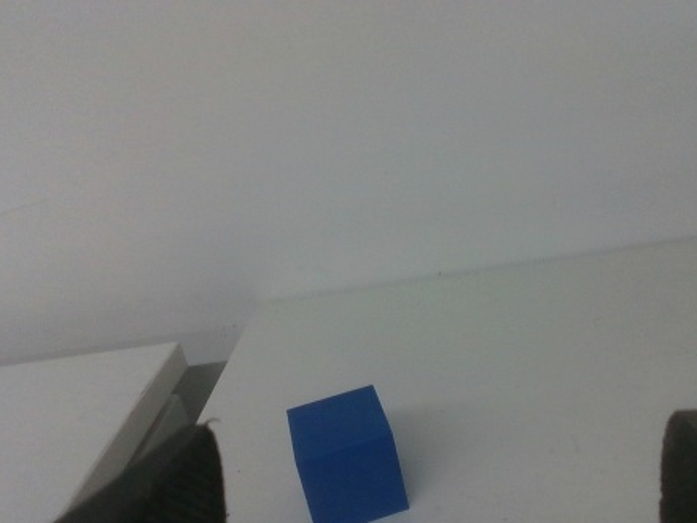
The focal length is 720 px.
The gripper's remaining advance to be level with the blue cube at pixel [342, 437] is 0.211 metres.
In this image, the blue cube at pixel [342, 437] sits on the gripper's left.
